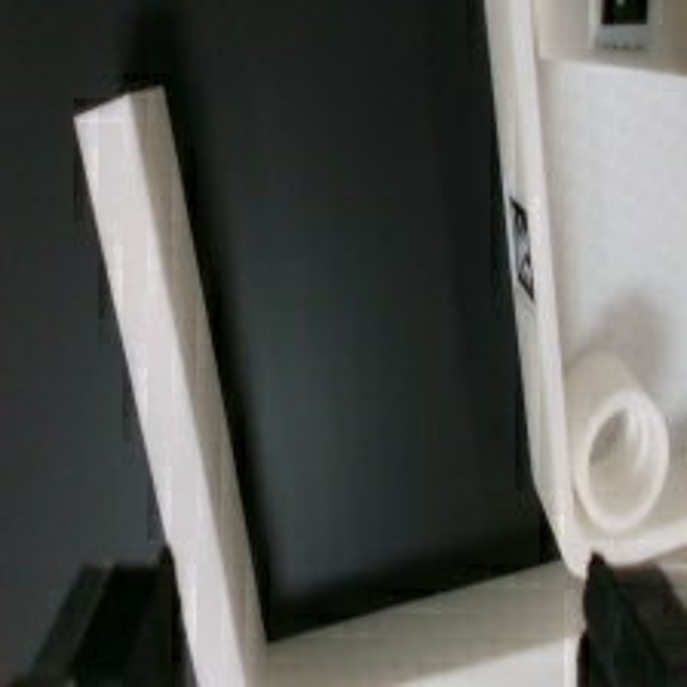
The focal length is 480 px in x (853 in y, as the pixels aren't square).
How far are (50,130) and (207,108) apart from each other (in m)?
0.064

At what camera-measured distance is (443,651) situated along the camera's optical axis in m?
0.210

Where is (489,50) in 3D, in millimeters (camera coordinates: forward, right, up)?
(186, 54, 62)

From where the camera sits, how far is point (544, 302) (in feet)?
0.563

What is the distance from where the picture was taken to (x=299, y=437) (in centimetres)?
21.8

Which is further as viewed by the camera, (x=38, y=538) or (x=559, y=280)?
(x=38, y=538)

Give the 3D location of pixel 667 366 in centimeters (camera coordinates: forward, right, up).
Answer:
(20.1, 13.2, -0.7)

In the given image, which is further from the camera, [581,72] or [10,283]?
[10,283]

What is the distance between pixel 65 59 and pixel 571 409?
213 mm

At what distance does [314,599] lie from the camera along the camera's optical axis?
0.767ft

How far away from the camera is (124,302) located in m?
0.175

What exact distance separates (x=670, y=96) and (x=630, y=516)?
0.091m

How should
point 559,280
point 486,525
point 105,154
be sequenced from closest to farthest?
point 105,154 < point 559,280 < point 486,525

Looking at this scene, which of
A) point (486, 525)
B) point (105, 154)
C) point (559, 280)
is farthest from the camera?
point (486, 525)

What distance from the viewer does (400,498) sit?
0.222 metres

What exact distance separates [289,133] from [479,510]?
0.126m

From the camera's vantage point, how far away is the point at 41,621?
0.239 meters

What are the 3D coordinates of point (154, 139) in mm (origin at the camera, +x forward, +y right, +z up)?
(178, -71, 41)

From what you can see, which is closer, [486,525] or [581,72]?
[581,72]

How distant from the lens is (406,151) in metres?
0.193

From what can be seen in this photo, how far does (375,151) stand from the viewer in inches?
7.63

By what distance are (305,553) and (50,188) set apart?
141 mm

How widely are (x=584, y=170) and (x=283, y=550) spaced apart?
0.159 meters
